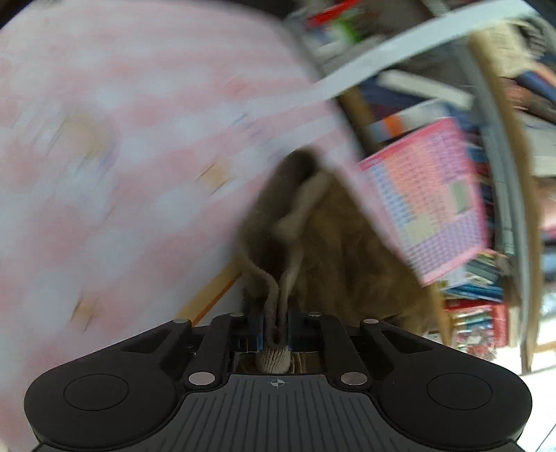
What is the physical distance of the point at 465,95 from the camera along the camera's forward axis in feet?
1.017

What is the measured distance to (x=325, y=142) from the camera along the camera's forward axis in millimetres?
353

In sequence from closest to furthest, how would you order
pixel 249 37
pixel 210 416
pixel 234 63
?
pixel 210 416, pixel 234 63, pixel 249 37

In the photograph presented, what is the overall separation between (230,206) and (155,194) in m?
0.063

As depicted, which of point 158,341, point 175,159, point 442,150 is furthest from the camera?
point 442,150

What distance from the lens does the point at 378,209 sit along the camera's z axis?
17.24 inches

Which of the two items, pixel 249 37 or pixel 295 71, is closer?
pixel 249 37

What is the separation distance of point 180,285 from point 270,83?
26.9 cm

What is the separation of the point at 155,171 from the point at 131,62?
0.108 metres

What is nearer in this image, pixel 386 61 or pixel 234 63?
pixel 234 63

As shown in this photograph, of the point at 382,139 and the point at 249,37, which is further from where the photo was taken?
the point at 382,139

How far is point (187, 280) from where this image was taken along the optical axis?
159mm

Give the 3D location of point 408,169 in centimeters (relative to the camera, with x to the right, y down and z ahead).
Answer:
(23.1, -12.4, 40.9)

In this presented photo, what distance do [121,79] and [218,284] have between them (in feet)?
0.579

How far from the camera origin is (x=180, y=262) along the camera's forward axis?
0.518 feet

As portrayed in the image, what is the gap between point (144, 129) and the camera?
0.155m

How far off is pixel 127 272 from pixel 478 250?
2.059 feet

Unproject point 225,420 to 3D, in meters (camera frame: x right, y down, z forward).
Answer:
(-0.011, 0.039, 0.045)

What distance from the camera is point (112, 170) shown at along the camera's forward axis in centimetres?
13.4

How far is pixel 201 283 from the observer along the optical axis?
166 millimetres

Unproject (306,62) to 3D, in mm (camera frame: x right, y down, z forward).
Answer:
(51, -329, 399)

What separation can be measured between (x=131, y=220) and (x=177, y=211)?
0.034 metres

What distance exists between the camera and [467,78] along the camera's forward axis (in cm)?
44.4
